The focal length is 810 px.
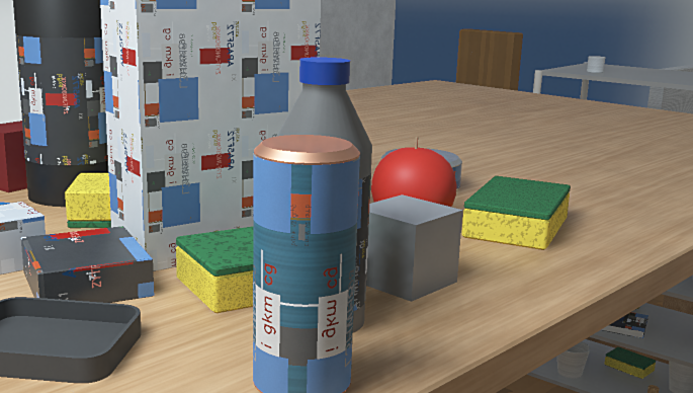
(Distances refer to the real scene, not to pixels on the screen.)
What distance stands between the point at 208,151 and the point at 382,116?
0.725 meters

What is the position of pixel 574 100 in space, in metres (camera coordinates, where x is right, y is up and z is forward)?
(0.430, 0.180, 1.552)

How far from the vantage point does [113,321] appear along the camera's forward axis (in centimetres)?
50.0

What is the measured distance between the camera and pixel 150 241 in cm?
58.9

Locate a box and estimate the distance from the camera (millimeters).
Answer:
(196, 98), 586 millimeters

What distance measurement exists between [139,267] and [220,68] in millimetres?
158

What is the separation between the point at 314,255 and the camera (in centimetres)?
39.2

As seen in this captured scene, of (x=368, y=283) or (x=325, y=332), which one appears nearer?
(x=325, y=332)

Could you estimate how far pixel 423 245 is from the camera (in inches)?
21.95

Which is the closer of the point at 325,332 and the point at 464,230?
the point at 325,332

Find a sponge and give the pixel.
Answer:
(516, 212)

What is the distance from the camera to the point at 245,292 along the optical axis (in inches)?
20.98

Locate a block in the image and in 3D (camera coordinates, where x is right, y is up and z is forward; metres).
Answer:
(413, 246), at (0.045, -0.034, 0.551)

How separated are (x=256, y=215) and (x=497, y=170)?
60.2 cm

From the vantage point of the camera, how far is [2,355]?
1.411 feet

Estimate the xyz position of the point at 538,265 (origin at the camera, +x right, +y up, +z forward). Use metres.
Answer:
(0.151, -0.055, 0.642)

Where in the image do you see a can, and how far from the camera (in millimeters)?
[304,266], 393 millimeters

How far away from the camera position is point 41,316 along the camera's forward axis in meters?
0.504

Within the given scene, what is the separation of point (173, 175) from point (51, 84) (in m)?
0.211

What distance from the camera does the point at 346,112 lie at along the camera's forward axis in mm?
478
